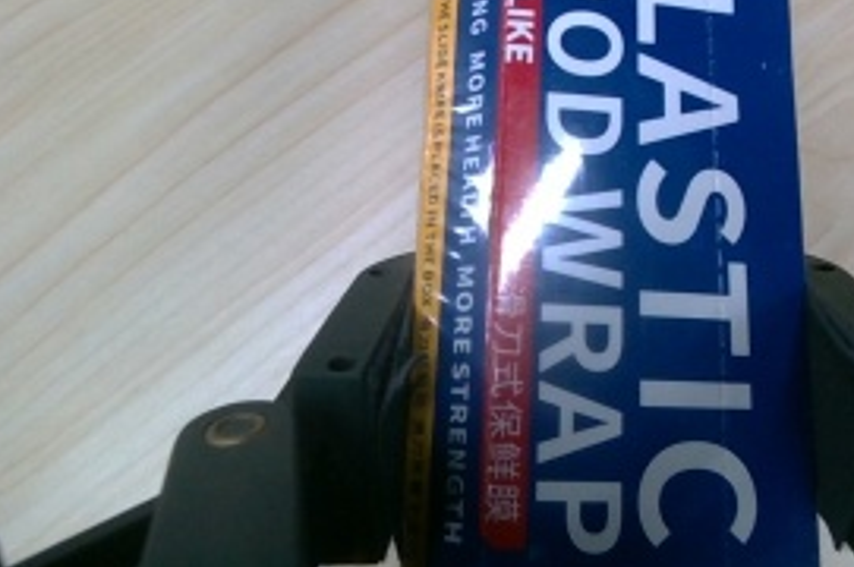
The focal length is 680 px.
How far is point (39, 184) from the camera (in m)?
0.179
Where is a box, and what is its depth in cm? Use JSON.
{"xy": [609, 518], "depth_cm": 7.7}
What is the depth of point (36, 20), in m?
0.185
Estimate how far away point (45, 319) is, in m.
0.174
